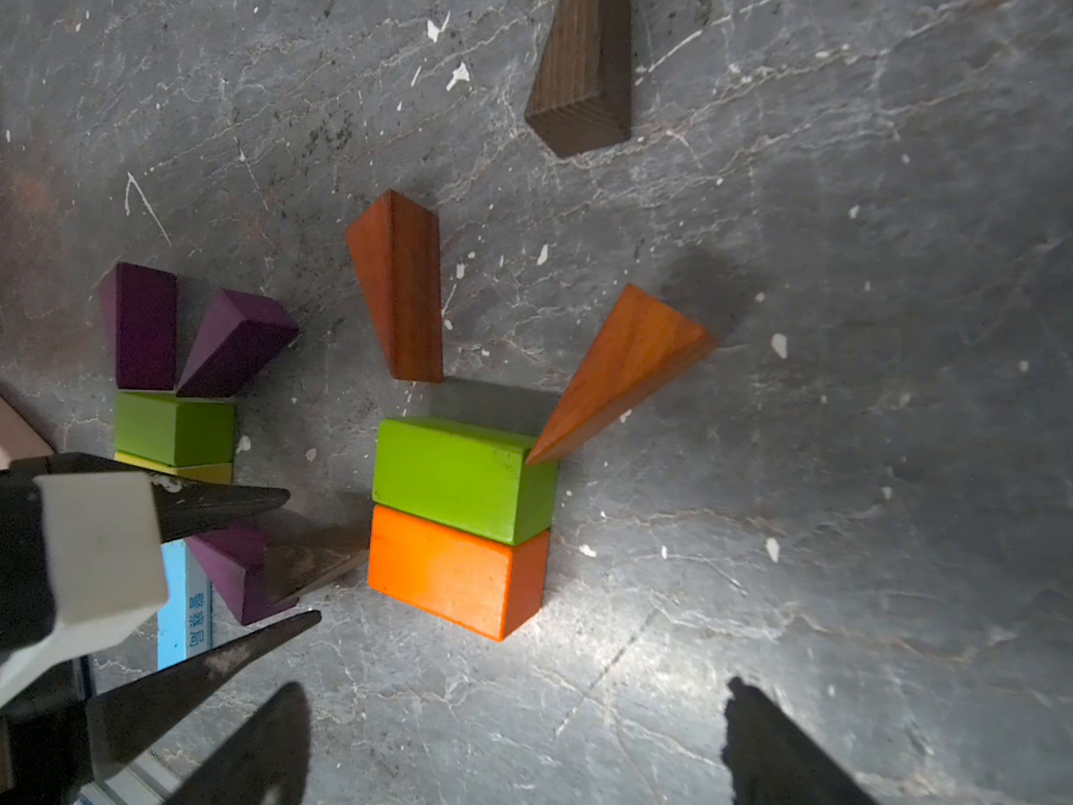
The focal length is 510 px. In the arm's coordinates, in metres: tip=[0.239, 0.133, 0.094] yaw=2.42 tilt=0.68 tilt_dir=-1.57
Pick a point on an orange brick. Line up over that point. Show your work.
Orange brick: pixel (448, 568)
Going straight down, the gripper lands at: (651, 584)
Offset right in the picture ≈ -0.061 m
Offset up in the picture ≈ 0.004 m
Picture right, in the arm's axes = (cos(yaw), sin(yaw)) = (cos(2.42), sin(2.42)) = (-0.751, 0.661)
Picture up, in the arm's axes = (-sin(yaw), cos(yaw)) = (-0.661, -0.751)
Move = offset right × picture right + offset up × picture up = -0.061 × (-0.751, 0.661) + 0.004 × (-0.661, -0.751) = (0.043, -0.043) m
Target = tip + move = (0.239, 0.133) + (0.043, -0.043) = (0.282, 0.090) m
Length of the move = √(0.043² + (-0.043)²) = 0.061 m
Already lined up (within 0.02 m)? 0.061 ≥ 0.02, so no
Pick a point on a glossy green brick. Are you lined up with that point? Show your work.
Glossy green brick: pixel (456, 476)
Going straight down, the gripper lands at: (651, 584)
Offset right in the picture ≈ -0.058 m
Offset up in the picture ≈ 0.033 m
Picture right, in the arm's axes = (cos(yaw), sin(yaw)) = (cos(2.42), sin(2.42)) = (-0.751, 0.661)
Picture up, in the arm's axes = (-sin(yaw), cos(yaw)) = (-0.661, -0.751)
Move = offset right × picture right + offset up × picture up = -0.058 × (-0.751, 0.661) + 0.033 × (-0.661, -0.751) = (0.022, -0.063) m
Target = tip + move = (0.239, 0.133) + (0.022, -0.063) = (0.261, 0.070) m
Length of the move = √(0.022² + (-0.063)²) = 0.067 m
Lined up (within 0.02 m)? 0.067 ≥ 0.02, so no
